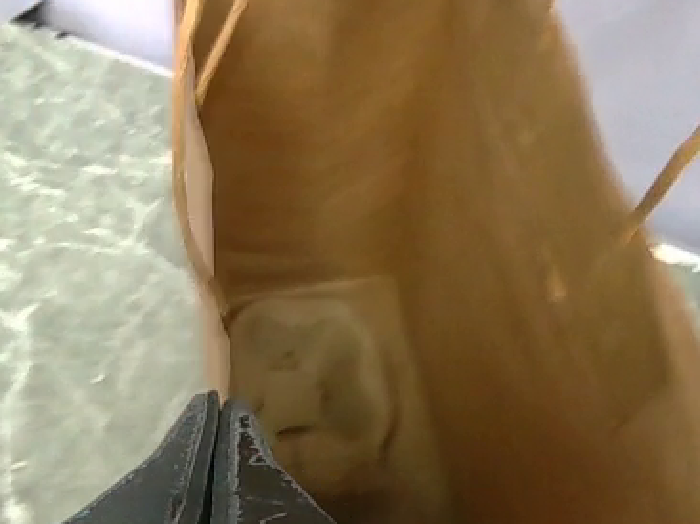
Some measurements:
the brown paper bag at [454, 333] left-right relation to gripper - Right.
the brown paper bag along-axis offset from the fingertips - 6.3 in.
